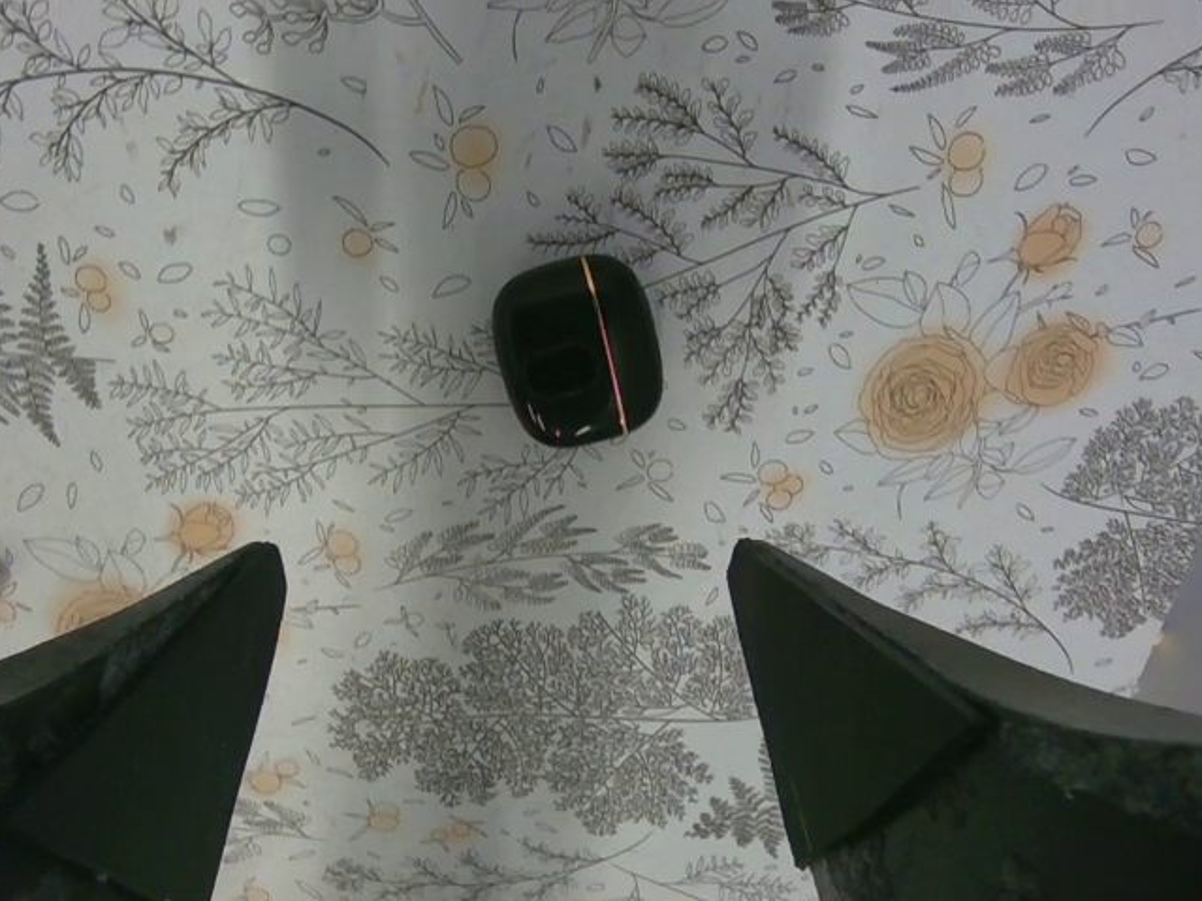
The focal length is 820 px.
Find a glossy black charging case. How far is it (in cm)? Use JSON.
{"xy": [570, 316], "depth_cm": 22.2}
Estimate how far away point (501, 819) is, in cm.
31.4
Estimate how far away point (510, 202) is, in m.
0.229
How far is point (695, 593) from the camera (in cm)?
27.9
